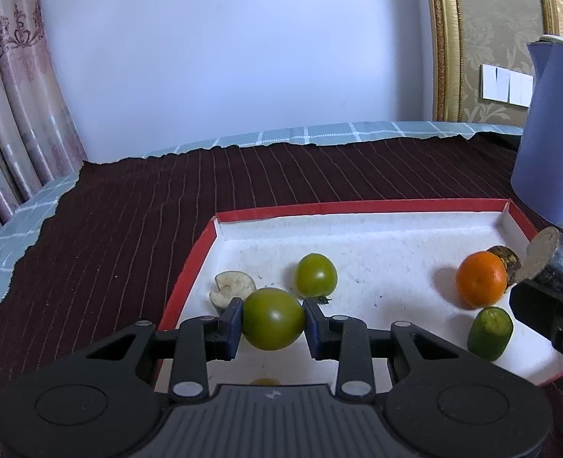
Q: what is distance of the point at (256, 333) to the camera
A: 127 mm
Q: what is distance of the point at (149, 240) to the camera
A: 316 mm
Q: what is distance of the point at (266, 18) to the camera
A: 603 mm
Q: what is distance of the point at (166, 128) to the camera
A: 844 mm
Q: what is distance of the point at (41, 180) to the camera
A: 761 mm
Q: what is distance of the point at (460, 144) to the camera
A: 408 mm
